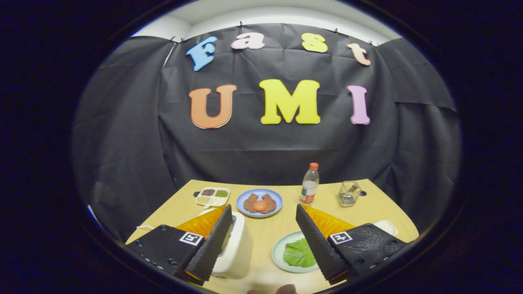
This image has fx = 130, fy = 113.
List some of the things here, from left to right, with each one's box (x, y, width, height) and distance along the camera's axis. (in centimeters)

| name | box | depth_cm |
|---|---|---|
| orange letter | [188, 85, 49, 44] | 75.6 |
| white divided tray | [195, 187, 35, 22] | 53.4 |
| blue plate | [236, 188, 47, 30] | 58.9 |
| brown fried meat | [244, 194, 14, 19] | 51.8 |
| yellow letter | [259, 79, 61, 45] | 73.1 |
| brown fried meat | [261, 194, 15, 20] | 53.1 |
| plastic bottle | [300, 163, 19, 42] | 47.4 |
| pink letter | [347, 85, 23, 40] | 69.3 |

